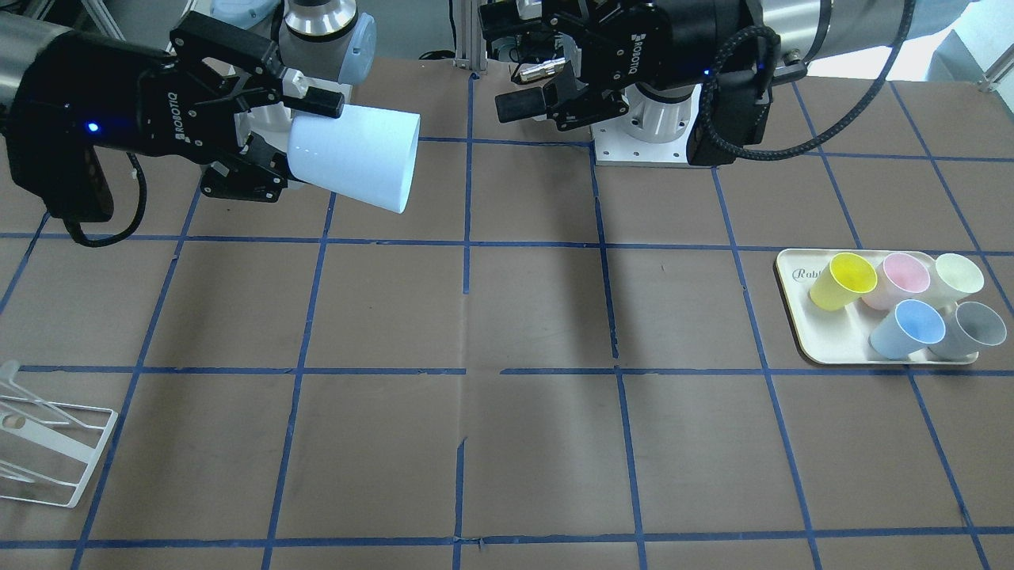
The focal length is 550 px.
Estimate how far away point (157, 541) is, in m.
0.72
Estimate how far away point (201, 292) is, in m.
0.90
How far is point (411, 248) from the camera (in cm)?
95.9
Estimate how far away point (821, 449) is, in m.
0.82
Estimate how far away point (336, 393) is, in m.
0.83
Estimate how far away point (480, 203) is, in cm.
100.8
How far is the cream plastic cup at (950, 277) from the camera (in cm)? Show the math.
Endpoints: (936, 256), (963, 298)
Real span ≈ 7.9 cm
Span in the image = √((963 − 936)² + (298 − 256)²) = 50 px
Distance from the camera = focal length × real span ÷ span in the image = 550 × 7.9 ÷ 50 = 86.9 cm
